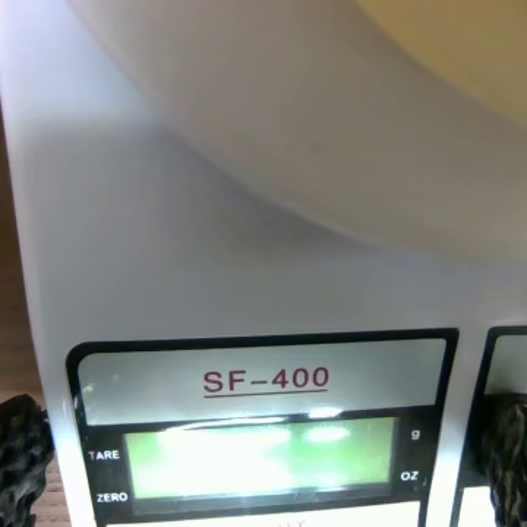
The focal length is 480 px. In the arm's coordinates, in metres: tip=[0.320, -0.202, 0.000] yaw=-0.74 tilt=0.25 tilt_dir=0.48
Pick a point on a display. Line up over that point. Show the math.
Display: at (264, 456)
Going straight down, the gripper lands at: (271, 432)
Offset right in the picture ≈ -0.002 m
Offset up in the picture ≈ -0.002 m
Picture right, in the arm's axes = (cos(yaw), sin(yaw)) = (cos(-0.74), sin(-0.74)) = (0.738, -0.674)
Picture up, in the arm's axes = (-sin(yaw), cos(yaw)) = (0.674, 0.738)
Move = offset right * picture right + offset up * picture up = -0.002 * (0.738, -0.674) + (-0.002) * (0.674, 0.738) = (-0.003, 0.000) m
New position = tip + move = (0.320, -0.202) + (-0.003, 0.000) = (0.317, -0.202) m
Distance to move = sqrt((-0.003)^2 + 0.000^2) = 0.003 m
Lined up to begin with (within 0.02 m)? 0.003 < 0.02, so yes
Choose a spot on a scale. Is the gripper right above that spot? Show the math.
Scale: at (270, 353)
Going straight down, the gripper lands at: (271, 432)
Offset right in the picture ≈ -0.001 m
Offset up in the picture ≈ 0.021 m
Picture right, in the arm's axes = (cos(yaw), sin(yaw)) = (cos(-0.74), sin(-0.74)) = (0.738, -0.674)
Picture up, in the arm's axes = (-sin(yaw), cos(yaw)) = (0.674, 0.738)
Move = offset right * picture right + offset up * picture up = -0.001 * (0.738, -0.674) + 0.021 * (0.674, 0.738) = (0.013, 0.016) m
New position = tip + move = (0.320, -0.202) + (0.013, 0.016) = (0.333, -0.186) m
Distance to move = sqrt(0.013^2 + 0.016^2) = 0.021 m
Lined up (within 0.02 m)? 0.021 >= 0.02, so no
